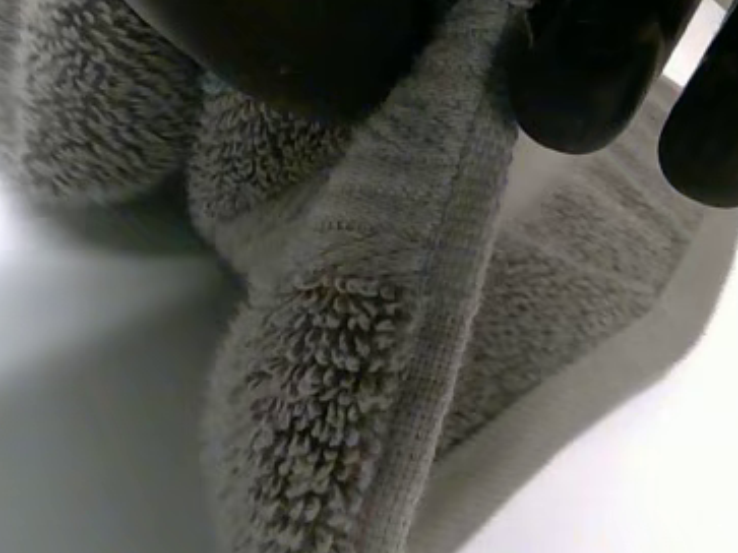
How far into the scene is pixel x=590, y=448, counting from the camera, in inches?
That's 8.2 inches.
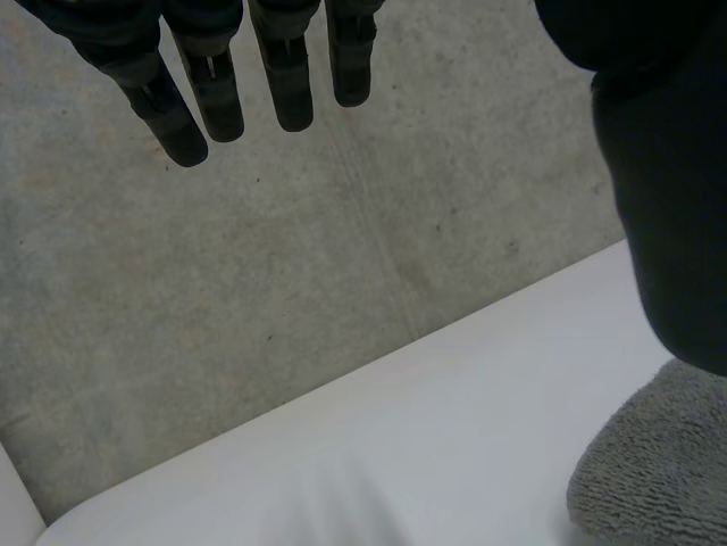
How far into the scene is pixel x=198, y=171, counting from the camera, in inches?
That's 24.5 inches.
